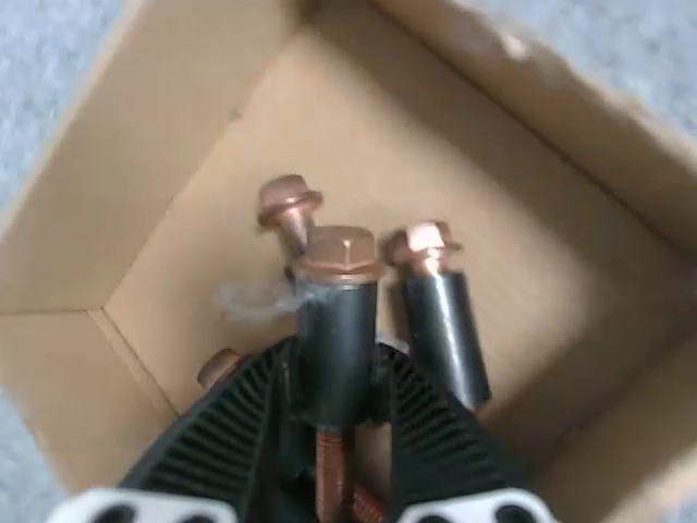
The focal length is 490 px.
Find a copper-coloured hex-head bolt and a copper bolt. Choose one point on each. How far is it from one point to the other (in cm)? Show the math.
Copper-coloured hex-head bolt: at (422, 247), depth: about 12.9 cm
Copper bolt: at (342, 255), depth: about 11.0 cm
Gap across the image: about 2.0 cm
Depth gap = 12.9 - 11.0 = 1.9 cm
Total distance = sqrt(gap across the image^2 + depth gap^2) = sqrt(2.0^2 + 1.9^2) = 2.8 cm
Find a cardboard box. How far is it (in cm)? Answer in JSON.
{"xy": [415, 109], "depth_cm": 14.7}
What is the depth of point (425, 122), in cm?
14.6
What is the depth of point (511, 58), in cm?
10.0
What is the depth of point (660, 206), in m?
0.10
